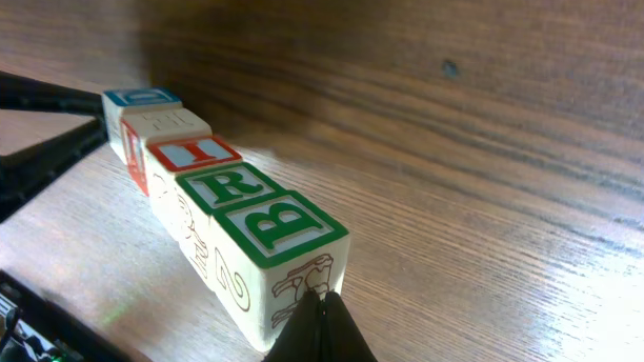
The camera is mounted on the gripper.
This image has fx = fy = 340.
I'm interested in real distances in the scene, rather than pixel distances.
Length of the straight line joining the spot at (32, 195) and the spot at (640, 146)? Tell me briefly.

Around 24.0 cm.

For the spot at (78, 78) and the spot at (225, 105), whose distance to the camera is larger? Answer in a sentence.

The more distant is the spot at (78, 78).

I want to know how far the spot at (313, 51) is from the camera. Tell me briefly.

Roughly 14.0 cm from the viewpoint.

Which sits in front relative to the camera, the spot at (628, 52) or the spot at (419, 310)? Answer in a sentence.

The spot at (628, 52) sits closer.

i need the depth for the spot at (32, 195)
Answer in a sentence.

I'd say 15.7 cm.

